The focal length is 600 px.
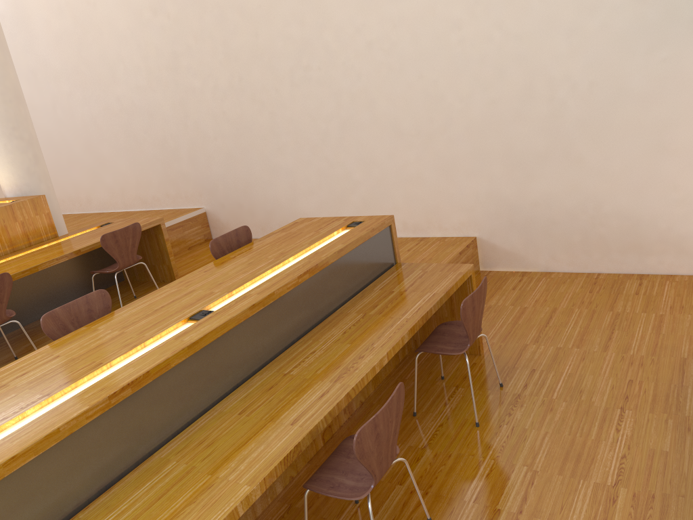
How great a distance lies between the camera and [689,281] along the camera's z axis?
14.2 feet

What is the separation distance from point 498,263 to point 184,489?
12.3 feet

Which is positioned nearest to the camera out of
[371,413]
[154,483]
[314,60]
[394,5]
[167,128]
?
[154,483]

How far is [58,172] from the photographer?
26.1ft

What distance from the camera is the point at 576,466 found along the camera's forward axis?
2.69 metres

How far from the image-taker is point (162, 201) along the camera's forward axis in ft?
23.3

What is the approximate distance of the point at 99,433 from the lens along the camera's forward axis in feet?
6.89

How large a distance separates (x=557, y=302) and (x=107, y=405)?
329 centimetres

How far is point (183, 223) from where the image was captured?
652cm

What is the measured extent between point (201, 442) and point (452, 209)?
3477mm

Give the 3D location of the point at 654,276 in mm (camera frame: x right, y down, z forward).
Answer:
(2315, 125, 4518)

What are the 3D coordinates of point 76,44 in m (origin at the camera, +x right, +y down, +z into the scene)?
(-3.13, -2.49, 6.95)

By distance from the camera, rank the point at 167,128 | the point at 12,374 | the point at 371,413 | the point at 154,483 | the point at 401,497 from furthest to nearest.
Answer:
the point at 167,128
the point at 371,413
the point at 401,497
the point at 12,374
the point at 154,483

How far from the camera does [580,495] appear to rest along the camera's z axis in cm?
252

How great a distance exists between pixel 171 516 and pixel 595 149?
3.88 meters

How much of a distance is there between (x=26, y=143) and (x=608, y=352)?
514 cm

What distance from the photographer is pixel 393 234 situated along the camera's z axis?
3.91 meters

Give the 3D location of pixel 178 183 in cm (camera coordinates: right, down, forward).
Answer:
(-192, -88, 687)

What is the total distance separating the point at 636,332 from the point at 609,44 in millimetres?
2005

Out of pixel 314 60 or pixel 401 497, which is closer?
pixel 401 497

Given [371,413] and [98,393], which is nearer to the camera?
[98,393]

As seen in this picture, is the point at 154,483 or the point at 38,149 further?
the point at 38,149

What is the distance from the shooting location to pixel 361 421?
3341 mm
